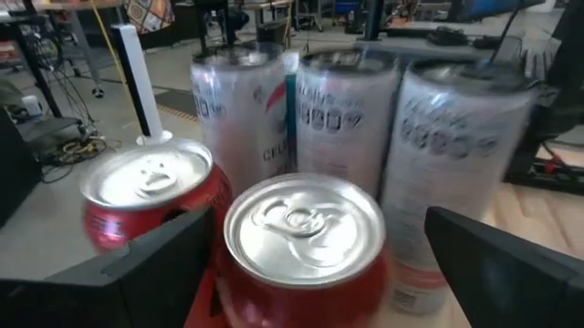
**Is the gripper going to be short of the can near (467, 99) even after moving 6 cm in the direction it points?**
No

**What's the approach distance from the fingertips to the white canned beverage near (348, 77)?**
5.2 cm

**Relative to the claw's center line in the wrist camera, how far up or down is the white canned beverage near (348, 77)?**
Up: 4.7 cm

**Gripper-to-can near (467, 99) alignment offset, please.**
Right: 6.1 cm / up: 4.0 cm

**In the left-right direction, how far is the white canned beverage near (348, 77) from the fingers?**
Right: 1.6 cm

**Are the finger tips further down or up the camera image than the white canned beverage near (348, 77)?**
Down

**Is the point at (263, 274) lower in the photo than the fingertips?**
Yes

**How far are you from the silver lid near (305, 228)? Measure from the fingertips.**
1.2 cm

